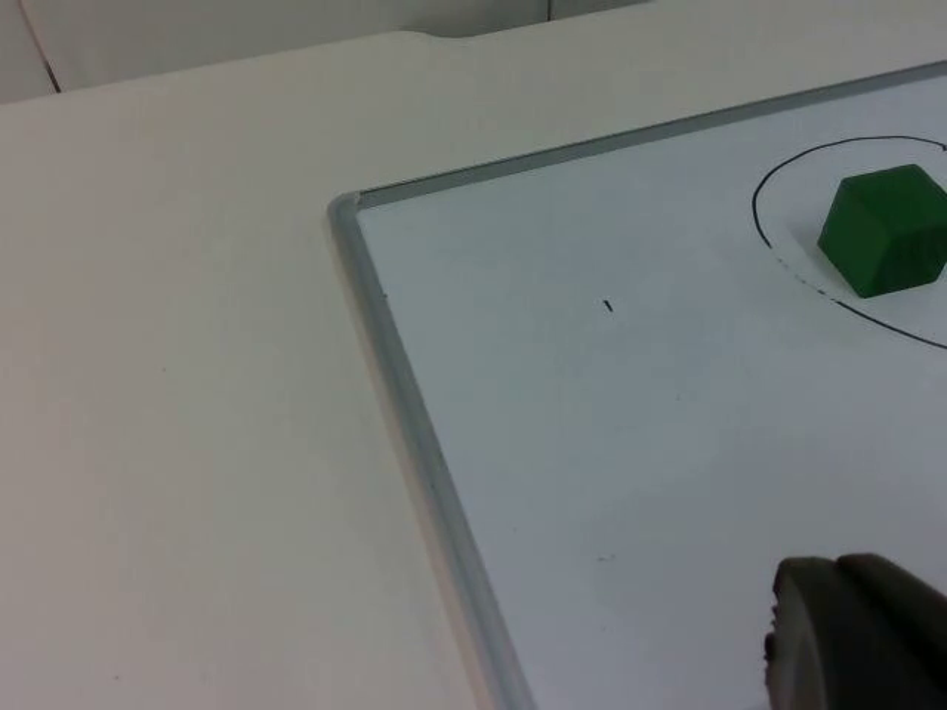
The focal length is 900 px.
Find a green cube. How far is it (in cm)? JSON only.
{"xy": [882, 237], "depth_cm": 49.0}
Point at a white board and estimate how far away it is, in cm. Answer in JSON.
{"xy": [666, 414], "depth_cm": 46.9}
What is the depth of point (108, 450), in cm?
46.5
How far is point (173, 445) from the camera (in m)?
0.466
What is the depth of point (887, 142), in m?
0.615
